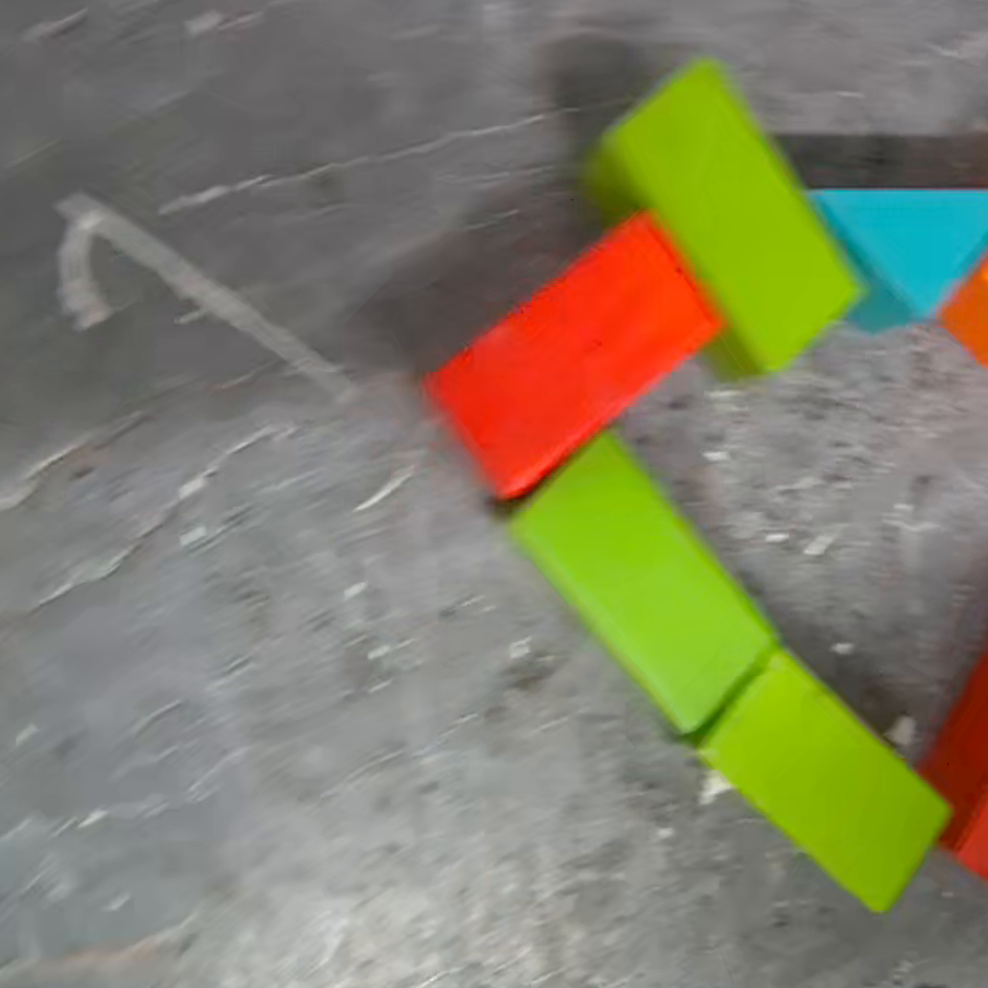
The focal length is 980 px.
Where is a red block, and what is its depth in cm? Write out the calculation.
Position in the image: (612, 324)
Endpoints: (464, 445), (682, 270)
Size in the image = √((682 − 464)² + (445 − 270)²) = 280 px
Physical size ≈ 5.8 cm
Depth = focal length × physical size / size in the image = 980 × 5.8 / 280 = 20.3 cm
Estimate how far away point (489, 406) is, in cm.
20.1
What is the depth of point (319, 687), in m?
0.223
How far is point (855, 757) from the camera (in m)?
0.224
